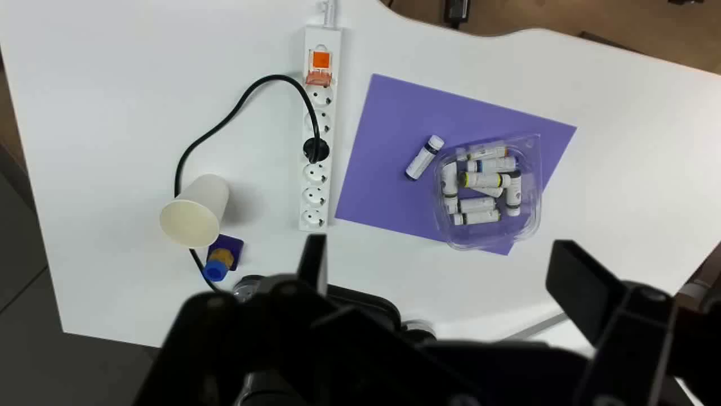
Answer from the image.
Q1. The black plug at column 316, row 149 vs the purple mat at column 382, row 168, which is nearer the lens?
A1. the black plug

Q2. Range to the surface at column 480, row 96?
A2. It's 61.7 centimetres away.

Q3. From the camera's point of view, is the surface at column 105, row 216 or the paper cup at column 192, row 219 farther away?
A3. I'd go with the surface at column 105, row 216.

